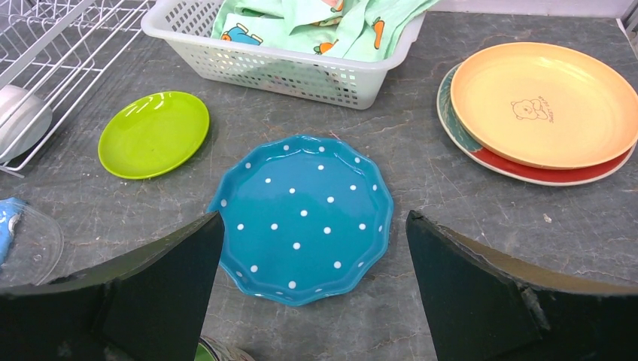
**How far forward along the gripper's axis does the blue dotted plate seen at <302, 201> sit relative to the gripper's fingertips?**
13.1 centimeters

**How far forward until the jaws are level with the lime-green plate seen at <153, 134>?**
24.9 centimeters

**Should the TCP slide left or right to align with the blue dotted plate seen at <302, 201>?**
Left

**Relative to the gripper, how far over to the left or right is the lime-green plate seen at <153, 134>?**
Left 22.3 centimeters

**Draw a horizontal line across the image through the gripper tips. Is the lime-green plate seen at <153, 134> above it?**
Yes

